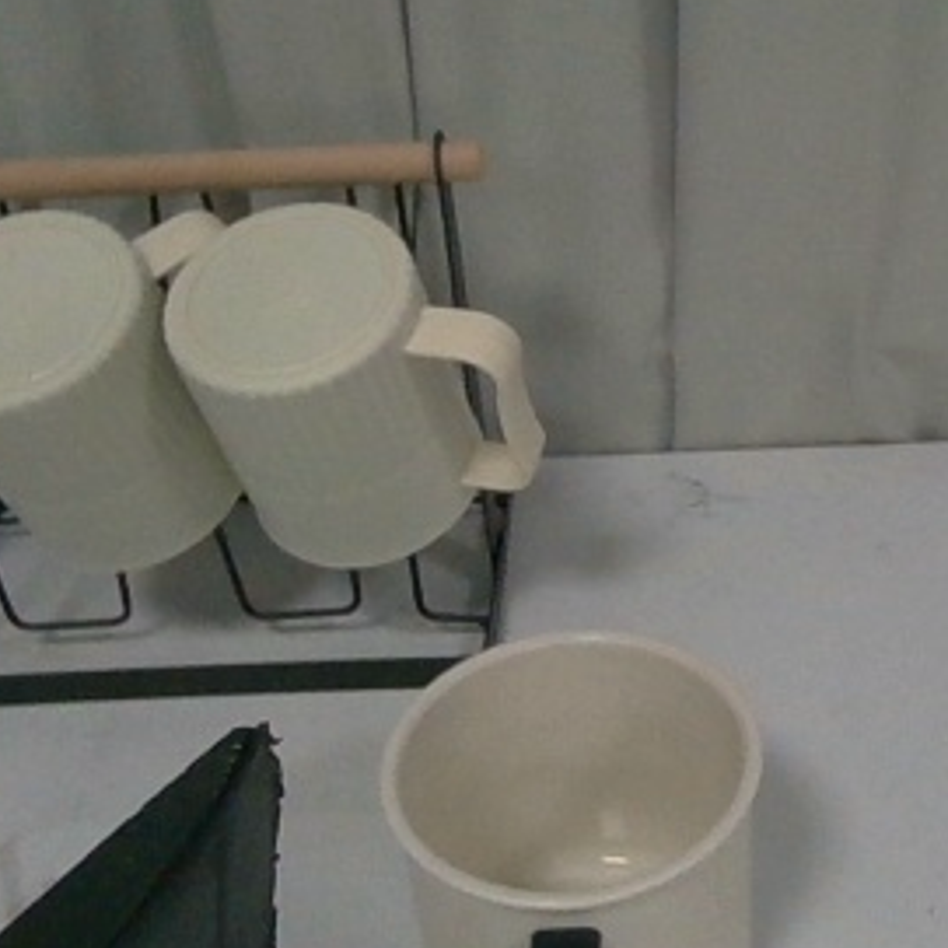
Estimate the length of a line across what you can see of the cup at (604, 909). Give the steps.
Actual span ≈ 8.0 cm
Edges: (418, 909), (750, 909)
Span in pixels = 750 - 418 = 332 px
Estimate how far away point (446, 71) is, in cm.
50.6
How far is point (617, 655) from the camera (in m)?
0.379
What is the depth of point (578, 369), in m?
0.593
